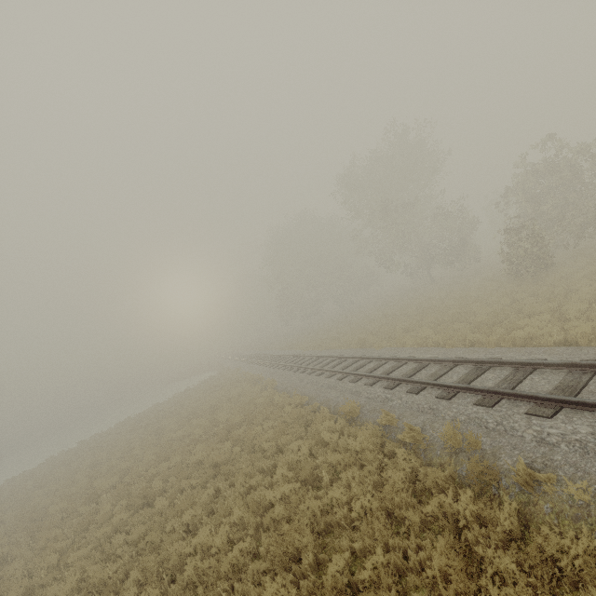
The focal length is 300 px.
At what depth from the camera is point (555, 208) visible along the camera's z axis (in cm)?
1920

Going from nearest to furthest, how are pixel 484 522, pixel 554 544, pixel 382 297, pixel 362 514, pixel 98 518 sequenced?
pixel 554 544
pixel 484 522
pixel 362 514
pixel 98 518
pixel 382 297

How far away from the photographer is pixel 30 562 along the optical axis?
10211mm

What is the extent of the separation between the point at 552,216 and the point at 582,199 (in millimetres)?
1569

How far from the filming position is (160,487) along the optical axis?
11.5 meters

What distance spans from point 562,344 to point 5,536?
23.2 meters

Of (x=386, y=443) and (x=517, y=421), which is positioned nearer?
(x=517, y=421)

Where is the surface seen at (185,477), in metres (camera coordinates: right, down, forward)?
(-4.28, 6.83, 11.36)

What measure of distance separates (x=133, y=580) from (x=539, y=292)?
1826cm

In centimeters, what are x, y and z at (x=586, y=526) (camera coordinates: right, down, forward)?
(405, 321, 419)

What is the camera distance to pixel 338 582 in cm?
504

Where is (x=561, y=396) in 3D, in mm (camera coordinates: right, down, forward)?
(5342, 1995, 6051)

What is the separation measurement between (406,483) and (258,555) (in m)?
3.68

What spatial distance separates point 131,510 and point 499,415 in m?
12.5

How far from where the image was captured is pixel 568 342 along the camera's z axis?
9617 millimetres

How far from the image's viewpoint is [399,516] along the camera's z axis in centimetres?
577

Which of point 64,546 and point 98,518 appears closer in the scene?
point 64,546

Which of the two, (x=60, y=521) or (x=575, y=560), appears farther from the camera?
(x=60, y=521)

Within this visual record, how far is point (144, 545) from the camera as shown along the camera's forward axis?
8.12 metres

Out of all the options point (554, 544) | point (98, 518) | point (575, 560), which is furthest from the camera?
point (98, 518)
